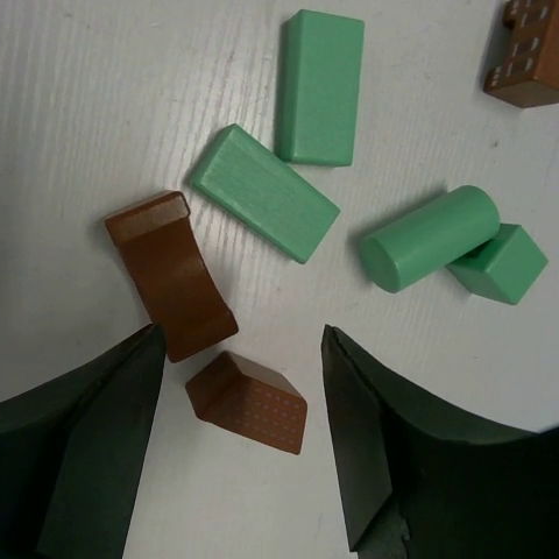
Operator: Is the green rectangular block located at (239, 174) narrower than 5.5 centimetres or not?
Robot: yes
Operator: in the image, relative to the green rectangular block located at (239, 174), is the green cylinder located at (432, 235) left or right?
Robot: right
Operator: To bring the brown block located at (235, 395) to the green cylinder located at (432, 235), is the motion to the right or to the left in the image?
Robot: right
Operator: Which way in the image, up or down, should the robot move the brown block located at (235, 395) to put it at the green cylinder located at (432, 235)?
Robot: up
